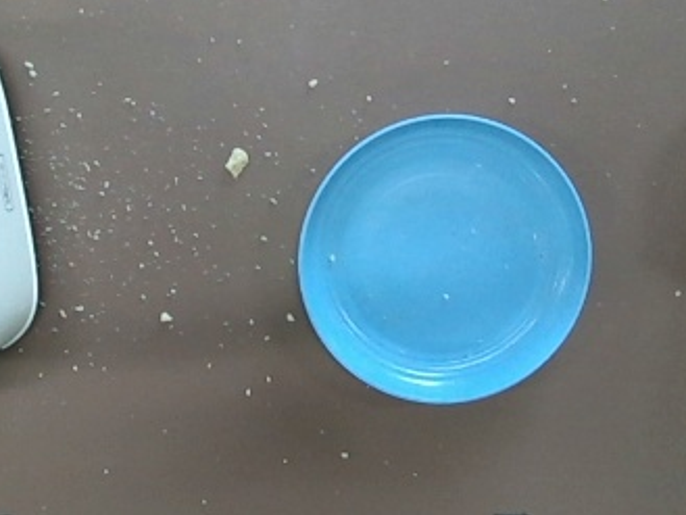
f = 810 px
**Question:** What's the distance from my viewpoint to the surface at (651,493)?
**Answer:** 0.608 meters

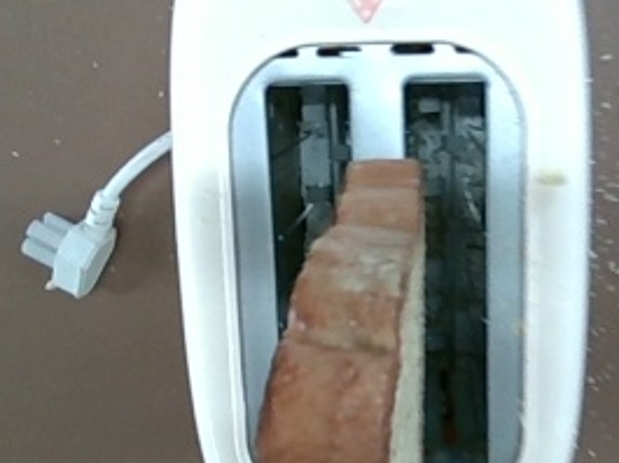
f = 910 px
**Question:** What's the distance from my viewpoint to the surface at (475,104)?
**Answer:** 0.278 meters

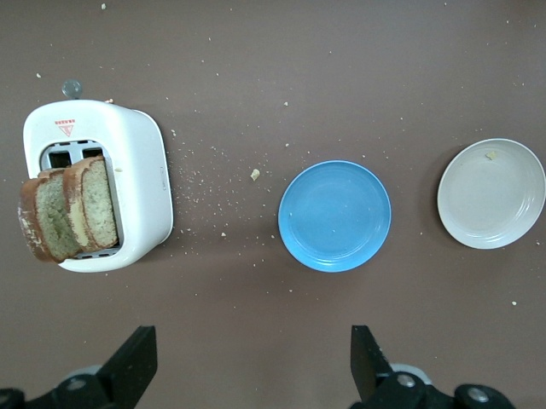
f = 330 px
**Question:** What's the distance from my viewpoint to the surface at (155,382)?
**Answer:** 0.640 meters

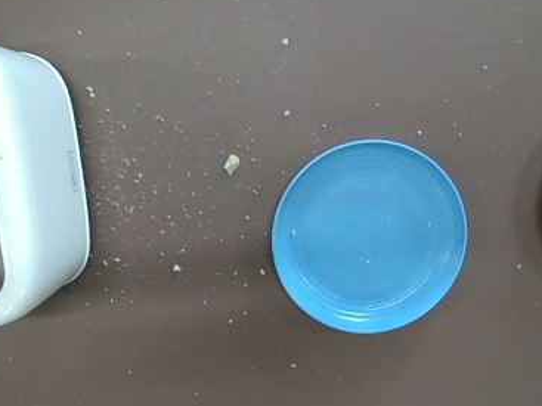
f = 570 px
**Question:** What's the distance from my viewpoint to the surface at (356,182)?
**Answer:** 0.583 meters

